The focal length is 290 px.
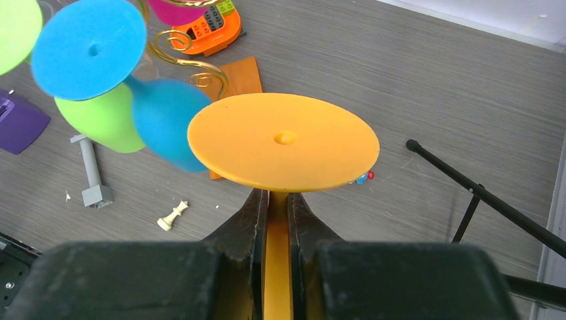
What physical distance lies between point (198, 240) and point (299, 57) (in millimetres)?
393

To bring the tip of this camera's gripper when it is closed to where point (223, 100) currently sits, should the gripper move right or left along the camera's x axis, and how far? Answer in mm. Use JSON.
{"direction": "left", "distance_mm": 25}

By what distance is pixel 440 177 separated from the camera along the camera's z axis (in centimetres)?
49.5

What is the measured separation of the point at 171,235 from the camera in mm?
493

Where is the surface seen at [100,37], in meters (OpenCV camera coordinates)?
(-0.118, -0.079, 0.183)

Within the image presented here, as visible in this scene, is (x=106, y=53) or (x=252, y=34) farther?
(x=252, y=34)

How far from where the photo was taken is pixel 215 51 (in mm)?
573

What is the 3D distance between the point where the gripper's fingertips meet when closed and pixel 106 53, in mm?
141

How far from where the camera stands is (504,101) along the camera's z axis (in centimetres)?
52.5

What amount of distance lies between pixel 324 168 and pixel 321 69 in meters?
0.498

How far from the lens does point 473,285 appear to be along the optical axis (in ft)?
0.105

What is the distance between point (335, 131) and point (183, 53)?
552 millimetres

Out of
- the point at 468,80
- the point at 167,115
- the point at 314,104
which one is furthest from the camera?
the point at 468,80

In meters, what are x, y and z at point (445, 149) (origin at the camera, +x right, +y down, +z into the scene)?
(0.285, -0.020, 0.508)

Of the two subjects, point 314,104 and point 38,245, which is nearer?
point 314,104

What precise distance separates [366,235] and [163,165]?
1.245ft

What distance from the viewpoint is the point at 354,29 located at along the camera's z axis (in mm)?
582

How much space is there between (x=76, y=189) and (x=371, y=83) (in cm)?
58.4

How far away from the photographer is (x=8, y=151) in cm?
53.3

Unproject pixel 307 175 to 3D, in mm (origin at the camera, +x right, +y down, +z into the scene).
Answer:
(8, 5, 98)

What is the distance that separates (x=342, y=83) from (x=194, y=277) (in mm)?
557

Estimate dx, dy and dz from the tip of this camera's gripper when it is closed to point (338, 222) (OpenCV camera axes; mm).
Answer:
(94, 86, 335)

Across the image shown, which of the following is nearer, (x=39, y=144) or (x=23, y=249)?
(x=23, y=249)

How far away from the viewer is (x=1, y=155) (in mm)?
550

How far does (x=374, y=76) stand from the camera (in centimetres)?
55.2

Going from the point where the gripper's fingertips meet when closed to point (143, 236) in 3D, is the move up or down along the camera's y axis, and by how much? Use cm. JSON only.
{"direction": "down", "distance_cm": 11.4}

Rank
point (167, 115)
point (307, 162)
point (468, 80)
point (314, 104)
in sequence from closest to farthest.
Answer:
point (307, 162)
point (314, 104)
point (167, 115)
point (468, 80)
